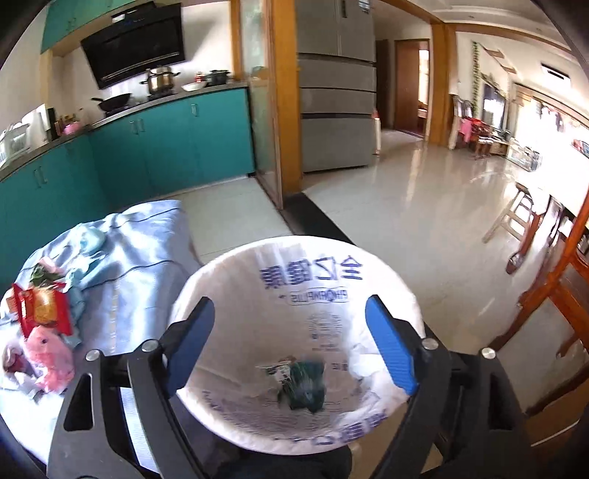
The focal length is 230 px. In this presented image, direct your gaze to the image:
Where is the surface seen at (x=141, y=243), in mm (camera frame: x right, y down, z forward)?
(-250, 8, 318)

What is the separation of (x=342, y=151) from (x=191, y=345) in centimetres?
194.5

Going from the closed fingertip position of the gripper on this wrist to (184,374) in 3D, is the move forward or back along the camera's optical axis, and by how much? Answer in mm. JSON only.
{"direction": "back", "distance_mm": 58}

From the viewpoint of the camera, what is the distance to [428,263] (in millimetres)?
957

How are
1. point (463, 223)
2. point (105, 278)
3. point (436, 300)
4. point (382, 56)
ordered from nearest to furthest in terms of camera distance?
point (105, 278), point (436, 300), point (463, 223), point (382, 56)

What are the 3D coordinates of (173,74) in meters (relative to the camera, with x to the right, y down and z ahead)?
(-0.968, -1.337, 1.297)

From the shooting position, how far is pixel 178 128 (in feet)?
4.493

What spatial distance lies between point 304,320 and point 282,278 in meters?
0.088

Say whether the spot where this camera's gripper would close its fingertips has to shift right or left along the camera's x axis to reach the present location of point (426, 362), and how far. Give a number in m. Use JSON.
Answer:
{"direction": "right", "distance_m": 0.046}

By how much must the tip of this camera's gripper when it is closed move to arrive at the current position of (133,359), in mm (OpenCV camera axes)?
(-57, 7, -72)

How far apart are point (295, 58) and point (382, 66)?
3.891 m

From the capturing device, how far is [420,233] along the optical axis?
115.6 cm

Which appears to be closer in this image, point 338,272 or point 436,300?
point 338,272

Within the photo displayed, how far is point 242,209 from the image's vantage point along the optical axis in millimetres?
1403

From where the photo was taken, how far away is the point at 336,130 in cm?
165.9

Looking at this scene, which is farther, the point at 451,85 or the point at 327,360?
the point at 451,85

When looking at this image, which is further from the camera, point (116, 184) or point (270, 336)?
point (116, 184)

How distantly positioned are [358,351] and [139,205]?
0.532 m

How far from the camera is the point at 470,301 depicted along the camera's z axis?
740 mm

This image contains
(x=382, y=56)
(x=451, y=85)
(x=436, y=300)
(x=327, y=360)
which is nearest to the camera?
(x=327, y=360)

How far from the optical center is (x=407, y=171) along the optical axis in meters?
1.952

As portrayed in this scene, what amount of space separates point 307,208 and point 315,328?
3.447 ft

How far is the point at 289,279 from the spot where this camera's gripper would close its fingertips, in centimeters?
22.7

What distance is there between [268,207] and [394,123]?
3.976 metres

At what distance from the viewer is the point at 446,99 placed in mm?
2556

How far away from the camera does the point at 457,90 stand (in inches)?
98.31

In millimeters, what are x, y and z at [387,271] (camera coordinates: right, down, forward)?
(122, 41, 269)
